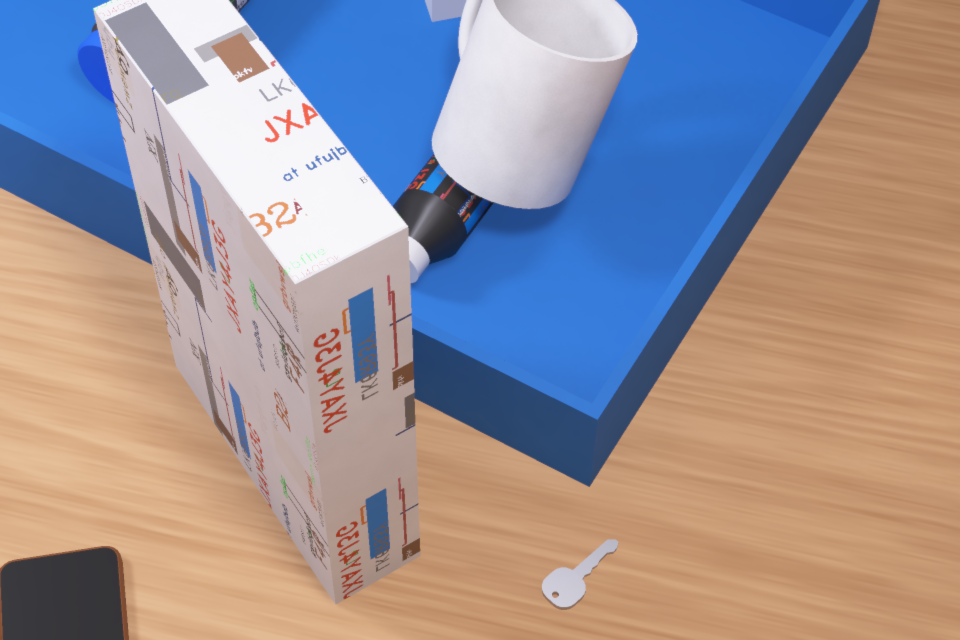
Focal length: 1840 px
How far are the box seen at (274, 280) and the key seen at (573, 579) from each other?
31.5 centimeters
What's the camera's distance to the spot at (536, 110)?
105.1 centimeters
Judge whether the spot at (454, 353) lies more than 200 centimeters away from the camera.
no
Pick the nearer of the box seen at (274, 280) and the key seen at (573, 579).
the box
